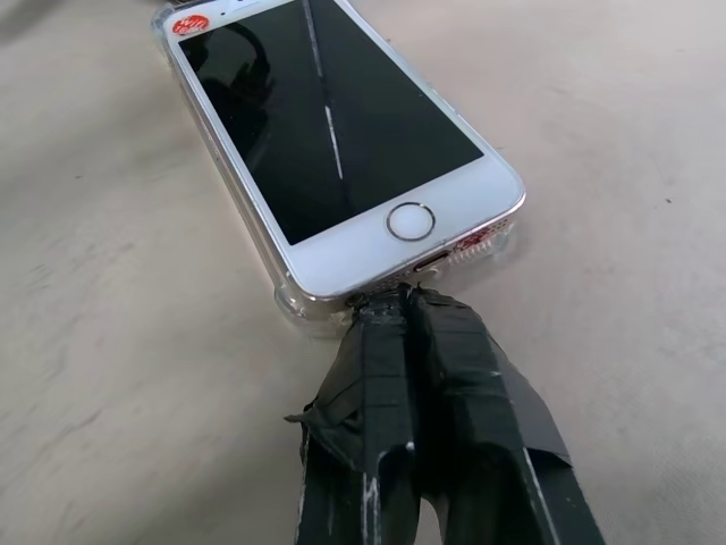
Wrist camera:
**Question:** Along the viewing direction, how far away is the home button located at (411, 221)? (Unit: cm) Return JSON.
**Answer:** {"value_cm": 10.2}

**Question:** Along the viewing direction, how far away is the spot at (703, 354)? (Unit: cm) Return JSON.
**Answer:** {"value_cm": 9.9}

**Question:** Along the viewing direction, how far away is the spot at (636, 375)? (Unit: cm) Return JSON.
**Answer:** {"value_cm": 9.7}

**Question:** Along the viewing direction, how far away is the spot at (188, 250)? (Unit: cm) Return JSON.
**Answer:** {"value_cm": 12.2}

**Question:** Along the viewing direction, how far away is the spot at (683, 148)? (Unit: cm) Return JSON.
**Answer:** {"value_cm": 13.0}

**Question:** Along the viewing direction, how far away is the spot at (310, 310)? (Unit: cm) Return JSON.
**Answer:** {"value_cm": 9.9}

